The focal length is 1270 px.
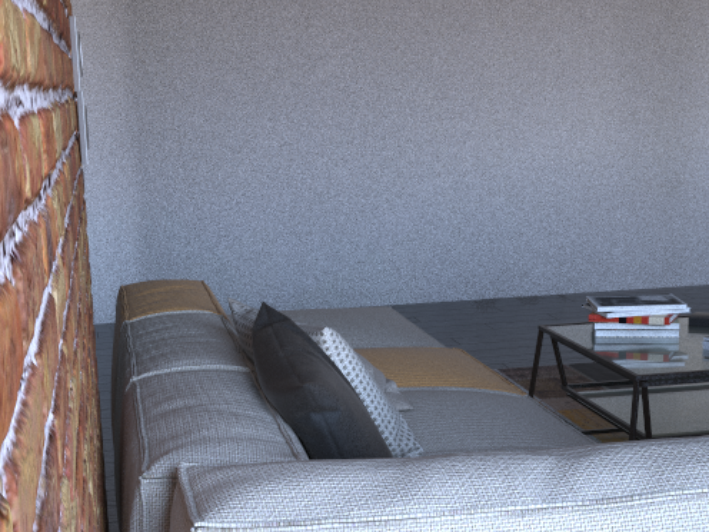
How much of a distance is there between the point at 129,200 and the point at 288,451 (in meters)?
4.82

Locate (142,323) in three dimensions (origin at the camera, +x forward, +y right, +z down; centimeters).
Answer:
(312, -53, 14)

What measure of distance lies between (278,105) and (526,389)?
8.10 ft

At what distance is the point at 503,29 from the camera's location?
6927 millimetres

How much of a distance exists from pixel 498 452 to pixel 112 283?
506cm

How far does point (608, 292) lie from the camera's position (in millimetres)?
7195

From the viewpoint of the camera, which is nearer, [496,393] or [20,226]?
[20,226]

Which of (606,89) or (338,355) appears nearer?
(338,355)

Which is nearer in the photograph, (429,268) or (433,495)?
(433,495)

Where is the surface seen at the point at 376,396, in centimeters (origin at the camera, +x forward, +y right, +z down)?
(260, 5, 27)

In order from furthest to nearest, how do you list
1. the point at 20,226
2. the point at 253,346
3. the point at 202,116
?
the point at 202,116 → the point at 253,346 → the point at 20,226

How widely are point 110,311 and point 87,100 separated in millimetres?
1106

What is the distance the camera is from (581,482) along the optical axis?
176cm

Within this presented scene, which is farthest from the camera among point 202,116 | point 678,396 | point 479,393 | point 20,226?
point 202,116

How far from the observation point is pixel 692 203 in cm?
727

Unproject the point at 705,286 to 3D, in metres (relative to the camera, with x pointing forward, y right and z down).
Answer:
(7.28, 1.96, 0.12)

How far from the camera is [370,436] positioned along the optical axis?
2276 millimetres

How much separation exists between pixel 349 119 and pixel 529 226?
1169mm

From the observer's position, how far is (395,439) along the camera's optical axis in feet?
8.60

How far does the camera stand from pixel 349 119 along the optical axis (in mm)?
6827

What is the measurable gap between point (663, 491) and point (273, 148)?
204 inches

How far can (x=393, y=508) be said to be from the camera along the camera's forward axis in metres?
1.67

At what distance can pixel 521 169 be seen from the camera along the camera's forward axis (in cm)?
705
